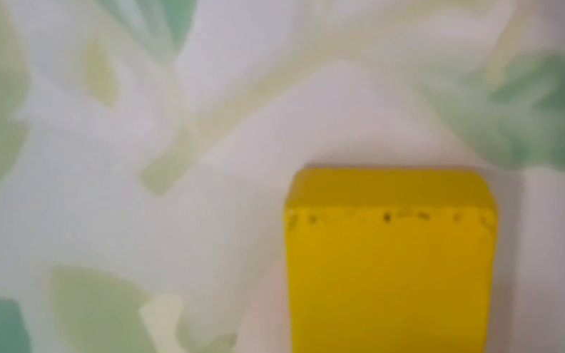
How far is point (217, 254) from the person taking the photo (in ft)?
0.289

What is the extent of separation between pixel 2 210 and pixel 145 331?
0.030 m

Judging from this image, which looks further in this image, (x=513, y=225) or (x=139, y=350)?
(x=139, y=350)

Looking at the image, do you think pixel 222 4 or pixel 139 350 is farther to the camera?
pixel 139 350

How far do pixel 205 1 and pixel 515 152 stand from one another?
0.053 meters

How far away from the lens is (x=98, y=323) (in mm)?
98

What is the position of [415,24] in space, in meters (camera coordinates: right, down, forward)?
(0.020, -0.021, 0.069)

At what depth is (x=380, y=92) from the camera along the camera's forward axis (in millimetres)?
74

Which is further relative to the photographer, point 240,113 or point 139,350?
point 139,350

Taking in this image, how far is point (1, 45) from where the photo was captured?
0.265 ft

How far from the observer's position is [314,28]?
0.072 metres

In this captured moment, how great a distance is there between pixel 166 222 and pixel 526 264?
62 millimetres

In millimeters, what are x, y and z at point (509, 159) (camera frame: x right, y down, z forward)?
(37, -3, 73)

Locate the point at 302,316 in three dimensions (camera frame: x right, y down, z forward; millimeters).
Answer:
(4, 20, 74)

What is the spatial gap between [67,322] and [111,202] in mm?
26

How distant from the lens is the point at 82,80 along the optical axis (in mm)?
81

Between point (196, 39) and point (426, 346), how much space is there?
0.181ft

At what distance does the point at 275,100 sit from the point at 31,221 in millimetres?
46

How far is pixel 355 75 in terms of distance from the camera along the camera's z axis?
7.3 centimetres

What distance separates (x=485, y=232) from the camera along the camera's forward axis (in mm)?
64

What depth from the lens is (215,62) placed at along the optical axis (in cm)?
7.6
